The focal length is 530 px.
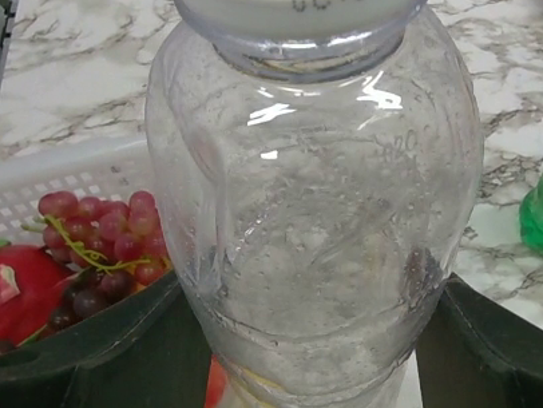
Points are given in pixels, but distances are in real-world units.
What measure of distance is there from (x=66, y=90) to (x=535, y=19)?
1.606 ft

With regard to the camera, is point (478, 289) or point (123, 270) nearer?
point (123, 270)

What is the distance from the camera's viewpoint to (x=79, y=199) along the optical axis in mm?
378

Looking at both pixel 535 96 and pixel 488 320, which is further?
pixel 535 96

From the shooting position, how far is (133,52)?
55.2cm

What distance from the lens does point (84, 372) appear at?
0.072 m

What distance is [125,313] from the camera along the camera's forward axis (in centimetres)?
10.1

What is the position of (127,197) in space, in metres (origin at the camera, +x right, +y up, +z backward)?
(-0.104, 0.005, -0.399)

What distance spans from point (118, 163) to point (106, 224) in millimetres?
50

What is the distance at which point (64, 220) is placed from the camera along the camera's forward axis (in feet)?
1.204

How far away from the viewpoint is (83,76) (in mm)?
544

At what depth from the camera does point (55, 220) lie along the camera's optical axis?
1.184 feet

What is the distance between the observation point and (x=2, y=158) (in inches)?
20.04

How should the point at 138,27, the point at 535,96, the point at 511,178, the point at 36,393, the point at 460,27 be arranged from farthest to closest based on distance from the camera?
the point at 138,27 → the point at 460,27 → the point at 535,96 → the point at 511,178 → the point at 36,393

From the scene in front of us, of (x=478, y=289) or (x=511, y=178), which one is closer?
(x=478, y=289)

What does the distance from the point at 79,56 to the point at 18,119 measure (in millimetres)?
88

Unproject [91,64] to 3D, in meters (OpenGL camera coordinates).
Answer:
(-0.180, 0.141, -0.551)

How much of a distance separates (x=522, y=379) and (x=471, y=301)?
0.134 ft

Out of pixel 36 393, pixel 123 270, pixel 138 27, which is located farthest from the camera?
pixel 138 27

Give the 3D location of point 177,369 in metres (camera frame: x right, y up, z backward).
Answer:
(-0.019, -0.033, -0.109)

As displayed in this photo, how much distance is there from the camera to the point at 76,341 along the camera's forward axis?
8.8 centimetres

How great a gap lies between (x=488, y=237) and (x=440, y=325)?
0.360 meters

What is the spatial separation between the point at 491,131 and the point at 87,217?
1.157 feet
